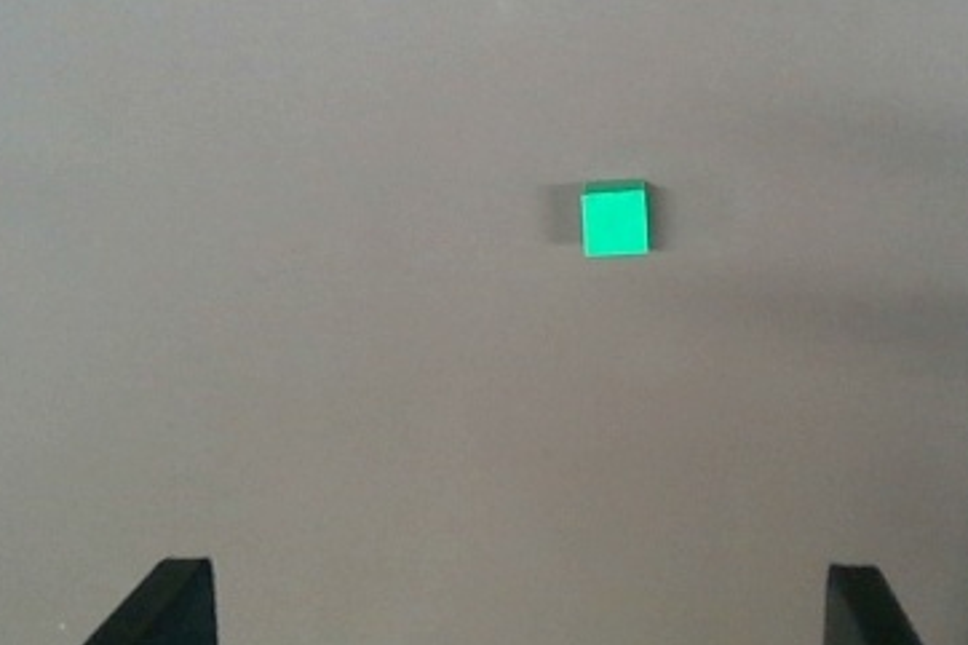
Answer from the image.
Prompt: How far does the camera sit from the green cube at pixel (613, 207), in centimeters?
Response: 57.0 centimeters

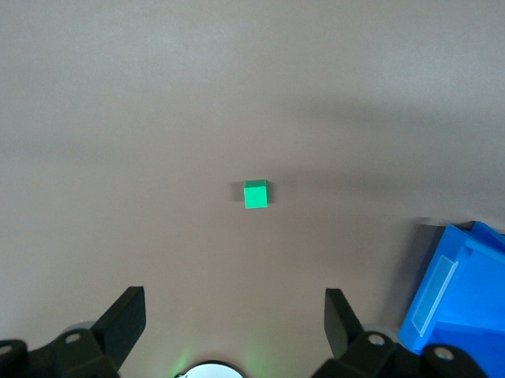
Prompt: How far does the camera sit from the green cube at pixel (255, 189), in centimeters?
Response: 48.0 centimeters

